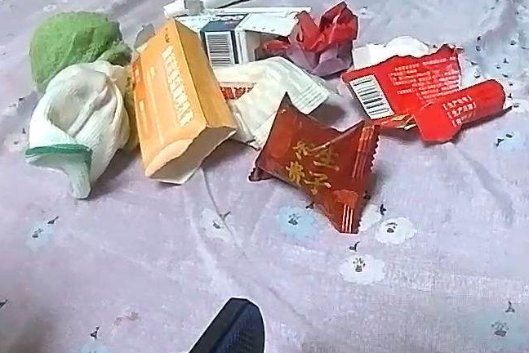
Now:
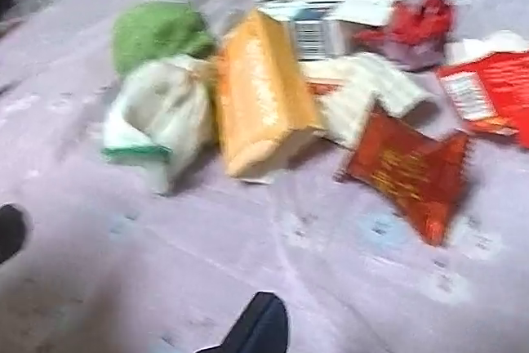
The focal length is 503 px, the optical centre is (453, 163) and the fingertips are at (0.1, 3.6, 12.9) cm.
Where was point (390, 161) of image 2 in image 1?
[303, 152]
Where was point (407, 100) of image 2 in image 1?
[315, 100]
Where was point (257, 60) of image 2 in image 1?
[172, 66]
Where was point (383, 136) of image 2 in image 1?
[295, 131]
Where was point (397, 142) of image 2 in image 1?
[309, 136]
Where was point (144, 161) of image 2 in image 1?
[65, 162]
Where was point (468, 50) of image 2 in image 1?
[372, 54]
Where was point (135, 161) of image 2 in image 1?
[57, 162]
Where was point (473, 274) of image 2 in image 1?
[385, 256]
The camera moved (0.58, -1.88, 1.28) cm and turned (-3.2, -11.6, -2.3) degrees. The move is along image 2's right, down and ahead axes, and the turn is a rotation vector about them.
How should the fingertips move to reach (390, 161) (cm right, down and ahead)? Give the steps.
Same point in image 1: (303, 152)
Lens distortion: small
Without the rotation = (303, 152) rotated by (3.2, 11.6, 2.3) degrees = (410, 121)
Disparity in y = 121 - 161 = -40 px
Pixels from centre = 121 - 163 = -42 px
Depth = (focal length · move down - pixels from centre · move ahead) / disparity = (503 · (-1.88) - (-42) · 1.28) / (-40) = (-945.64 - (-53.76)) / (-40) = -891.88 / (-40) = 22.3 cm
Right of the camera = (x - centre x) · depth / focal length = (390 - 453) · 22.3 / 503 = -2.8 cm
Down from the camera = (y - centre y) · depth / focal length = (161 - 163) · 22.3 / 503 = -0.1 cm
Offset = (right, down, depth) - fingertips = (-2.8, -0.1, 22.3) - (0.1, 3.6, 12.9) = (-2.9, -3.7, 9.4) cm
Between the fingers? no
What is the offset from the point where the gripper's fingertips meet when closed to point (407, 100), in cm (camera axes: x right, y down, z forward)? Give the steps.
Same point in image 1: (315, 100)
Lens distortion: small
Without the rotation = (315, 100) rotated by (3.2, 11.6, 2.3) degrees = (422, 70)
Disparity in y = 70 - 100 = -30 px
Pixels from centre = 70 - 163 = -93 px
Depth = (focal length · move down - pixels from centre · move ahead) / disparity = (503 · (-1.88) - (-93) · 1.28) / (-30) = (-945.64 - (-119.04)) / (-30) = -826.6 / (-30) = 27.6 cm
Right of the camera = (x - centre x) · depth / focal length = (407 - 453) · 27.6 / 503 = -2.5 cm
Down from the camera = (y - centre y) · depth / focal length = (100 - 163) · 27.6 / 503 = -3.5 cm
Offset = (right, down, depth) - fingertips = (-2.5, -3.5, 27.6) - (0.1, 3.6, 12.9) = (-2.6, -7.1, 14.7) cm
Between the fingers? no
